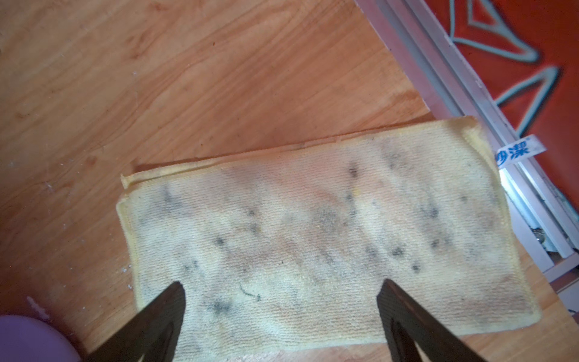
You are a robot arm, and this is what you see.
Need the cloth at 282,231's length. (Unit: cm) Roughly is fine. Tell me briefly.
Taking its longest dimension, the cloth at 282,231 measures about 30 centimetres.

